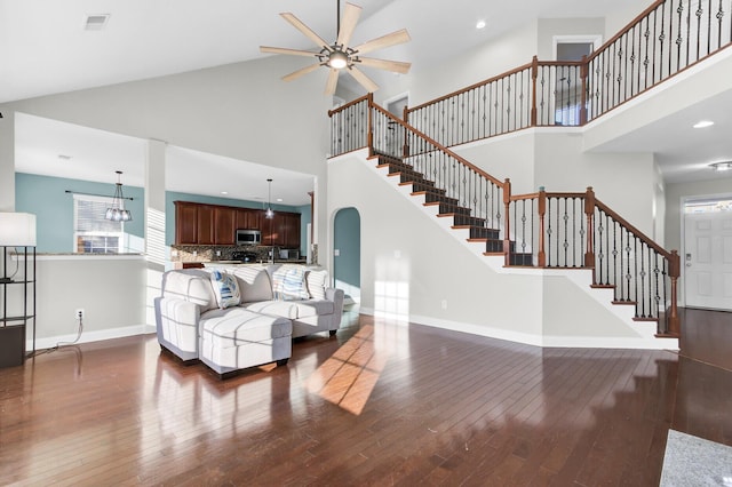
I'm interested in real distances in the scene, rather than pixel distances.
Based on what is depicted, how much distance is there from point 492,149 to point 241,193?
20.9ft

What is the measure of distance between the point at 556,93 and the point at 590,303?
395 centimetres

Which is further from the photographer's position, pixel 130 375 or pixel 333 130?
pixel 333 130

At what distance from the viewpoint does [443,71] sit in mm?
7742

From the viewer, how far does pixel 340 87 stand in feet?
29.8

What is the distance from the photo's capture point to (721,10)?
11.4ft

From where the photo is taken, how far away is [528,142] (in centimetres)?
567

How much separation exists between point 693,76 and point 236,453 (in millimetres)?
5260

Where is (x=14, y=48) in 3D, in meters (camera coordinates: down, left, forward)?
(-1.55, 2.79, 2.75)

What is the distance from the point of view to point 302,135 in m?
6.79

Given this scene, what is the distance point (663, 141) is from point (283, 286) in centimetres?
559

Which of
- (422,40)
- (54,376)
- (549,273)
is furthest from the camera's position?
(422,40)

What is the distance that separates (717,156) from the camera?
17.4ft

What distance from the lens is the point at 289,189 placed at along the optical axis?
27.9ft

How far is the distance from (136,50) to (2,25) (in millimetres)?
1433

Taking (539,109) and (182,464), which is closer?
(182,464)

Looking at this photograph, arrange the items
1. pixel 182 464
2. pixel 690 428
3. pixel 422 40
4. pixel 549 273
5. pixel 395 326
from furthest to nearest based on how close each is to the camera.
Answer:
pixel 422 40 → pixel 395 326 → pixel 549 273 → pixel 690 428 → pixel 182 464

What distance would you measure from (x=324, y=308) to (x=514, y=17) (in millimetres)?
6147

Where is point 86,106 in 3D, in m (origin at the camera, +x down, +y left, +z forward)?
(-1.68, 3.44, 4.27)

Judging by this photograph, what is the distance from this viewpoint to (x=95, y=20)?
284 cm

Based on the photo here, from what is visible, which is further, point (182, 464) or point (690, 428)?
point (690, 428)

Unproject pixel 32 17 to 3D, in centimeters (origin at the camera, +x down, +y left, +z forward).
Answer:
(-161, 238, 247)

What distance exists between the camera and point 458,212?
6.08 m
